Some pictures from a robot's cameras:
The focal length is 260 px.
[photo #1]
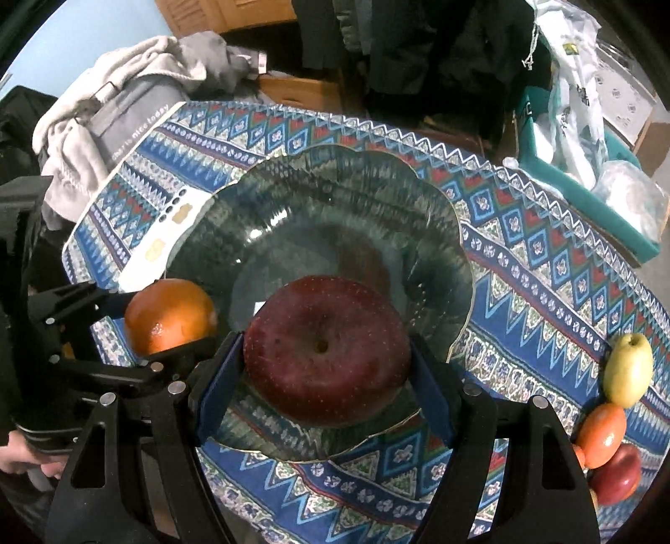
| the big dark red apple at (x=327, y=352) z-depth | 0.093 m |
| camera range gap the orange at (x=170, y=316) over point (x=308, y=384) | 0.041 m |
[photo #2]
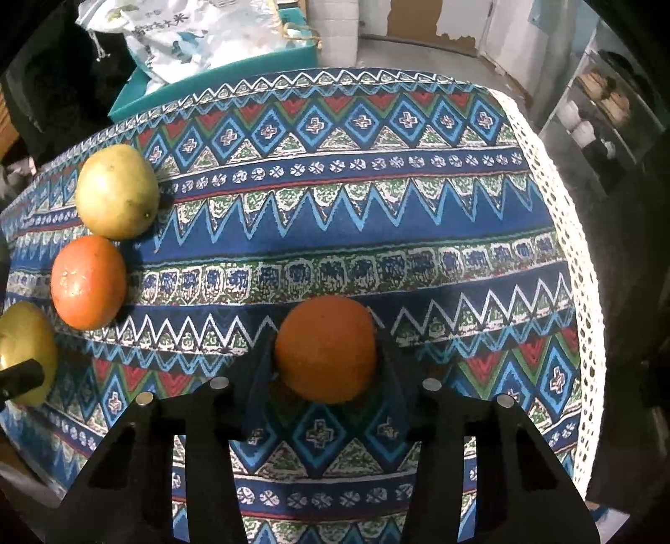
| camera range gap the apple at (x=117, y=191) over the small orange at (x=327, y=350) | 0.027 m |
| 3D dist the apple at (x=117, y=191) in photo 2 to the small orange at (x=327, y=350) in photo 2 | 0.156 m |
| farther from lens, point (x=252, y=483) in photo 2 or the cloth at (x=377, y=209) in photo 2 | the cloth at (x=377, y=209) in photo 2 |
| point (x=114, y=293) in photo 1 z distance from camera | 0.141 m |
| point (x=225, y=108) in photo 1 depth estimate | 0.332 m |
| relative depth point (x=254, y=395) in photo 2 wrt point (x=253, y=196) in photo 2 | -0.091 m |
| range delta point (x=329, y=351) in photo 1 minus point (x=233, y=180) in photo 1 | -0.201 m |
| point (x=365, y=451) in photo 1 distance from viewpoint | 0.139 m |
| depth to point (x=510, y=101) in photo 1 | 0.305 m |
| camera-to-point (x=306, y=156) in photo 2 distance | 0.172 m |
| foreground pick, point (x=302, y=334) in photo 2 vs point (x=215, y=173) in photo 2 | point (x=302, y=334) in photo 2 |
